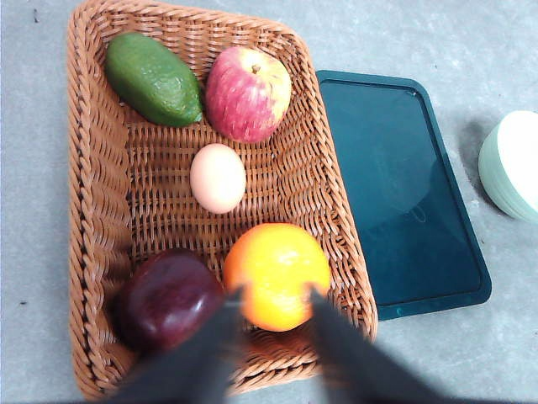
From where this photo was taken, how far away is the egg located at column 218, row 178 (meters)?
I'd estimate 0.291 m.
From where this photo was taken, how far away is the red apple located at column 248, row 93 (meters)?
I'd estimate 0.294 m.
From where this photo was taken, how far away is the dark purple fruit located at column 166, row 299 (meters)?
I'd estimate 0.227 m.
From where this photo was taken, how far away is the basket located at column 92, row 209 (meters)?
I'd estimate 0.239 m.
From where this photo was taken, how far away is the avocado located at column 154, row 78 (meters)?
I'd estimate 0.290 m.
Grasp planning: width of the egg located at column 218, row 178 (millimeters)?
Maybe 43 mm.
